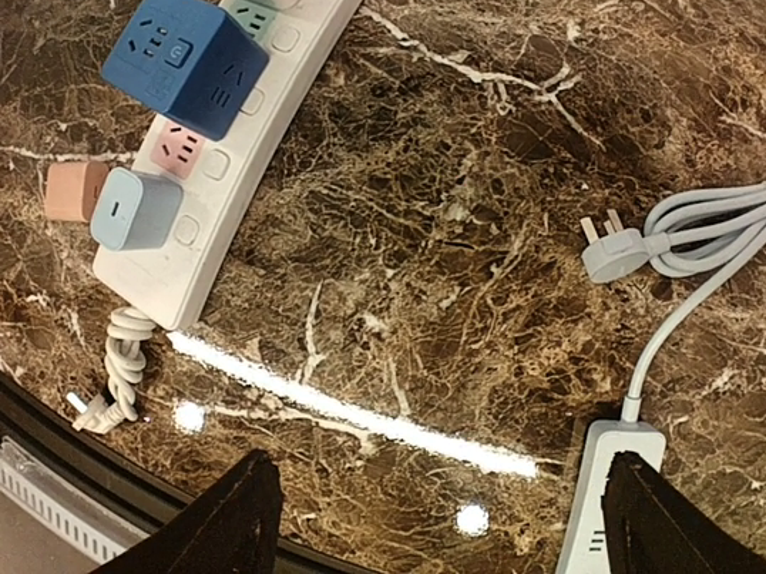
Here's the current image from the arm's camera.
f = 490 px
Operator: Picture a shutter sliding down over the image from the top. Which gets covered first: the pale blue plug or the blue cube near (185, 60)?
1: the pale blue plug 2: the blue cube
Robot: 2
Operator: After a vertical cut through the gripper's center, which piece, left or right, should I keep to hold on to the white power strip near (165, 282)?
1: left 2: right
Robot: 1
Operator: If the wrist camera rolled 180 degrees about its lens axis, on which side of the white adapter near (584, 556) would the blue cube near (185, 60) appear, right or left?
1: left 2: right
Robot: 2
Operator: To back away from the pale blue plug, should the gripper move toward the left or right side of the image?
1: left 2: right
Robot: 2
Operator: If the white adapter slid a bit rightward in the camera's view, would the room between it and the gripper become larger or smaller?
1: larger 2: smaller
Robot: 1
